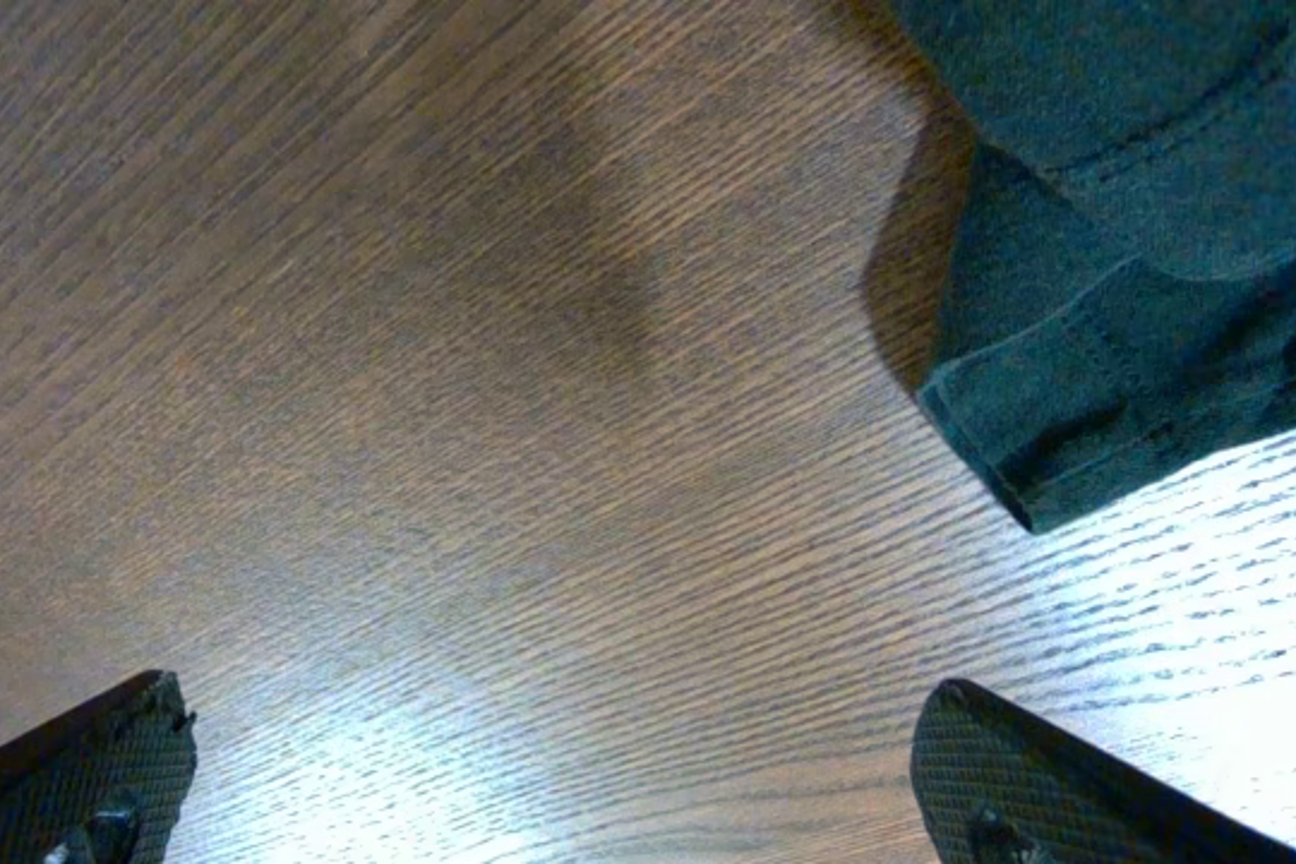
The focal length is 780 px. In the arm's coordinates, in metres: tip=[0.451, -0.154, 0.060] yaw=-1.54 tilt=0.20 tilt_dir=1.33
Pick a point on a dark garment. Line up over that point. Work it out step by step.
Dark garment: at (1131, 346)
Spot straight below the gripper: (615, 486)
Gap right in the image ≈ 0.082 m
Gap up in the image ≈ 0.034 m
Image right, in the arm's axes = (cos(yaw), sin(yaw)) = (cos(-1.54), sin(-1.54)) = (0.031, -1.000)
Image up, in the arm's axes = (-sin(yaw), cos(yaw)) = (1.000, 0.031)
Move = gap right × image right + gap up × image up = 0.082 × (0.031, -1.000) + 0.034 × (1.000, 0.031) = (0.037, -0.081) m
New position = tip + move = (0.451, -0.154) + (0.037, -0.081) = (0.488, -0.235) m
Distance to move = √(0.037² + (-0.081)²) = 0.089 m
Lined up before the move (within 0.02 m)? 0.089 ≥ 0.02, so no
